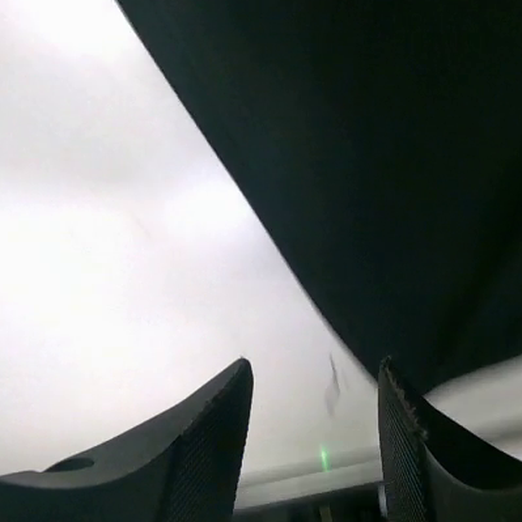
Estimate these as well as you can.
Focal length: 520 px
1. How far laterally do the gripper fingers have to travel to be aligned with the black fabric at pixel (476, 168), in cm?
Right by 6.1cm
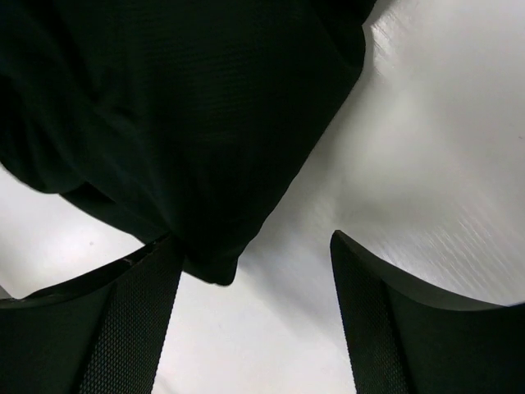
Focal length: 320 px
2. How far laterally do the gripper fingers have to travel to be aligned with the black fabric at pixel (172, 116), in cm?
Left by 2.9cm
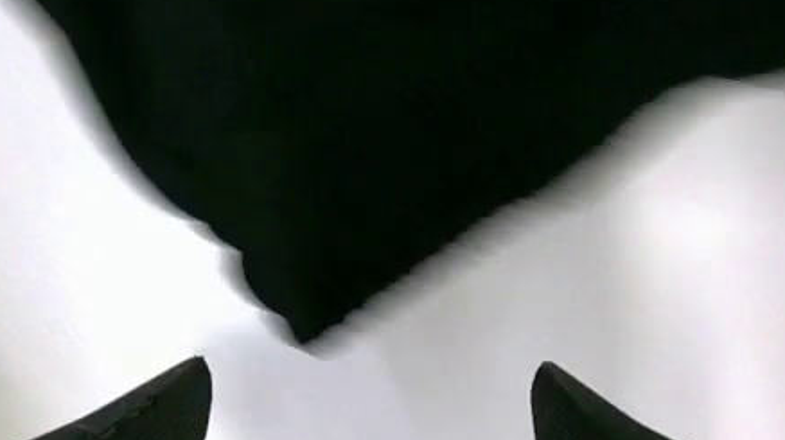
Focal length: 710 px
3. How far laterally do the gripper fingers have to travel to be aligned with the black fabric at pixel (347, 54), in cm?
Left by 0.7cm
